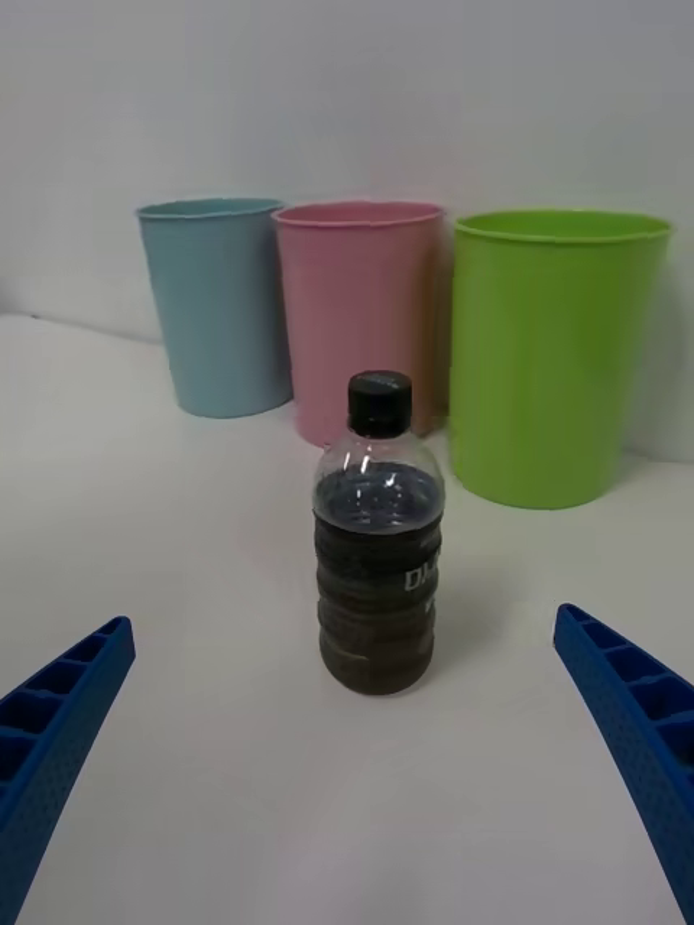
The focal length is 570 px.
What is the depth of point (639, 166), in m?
0.47
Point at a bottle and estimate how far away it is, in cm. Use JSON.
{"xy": [379, 539], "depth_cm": 27.1}
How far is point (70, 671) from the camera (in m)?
0.12
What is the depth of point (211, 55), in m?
0.63
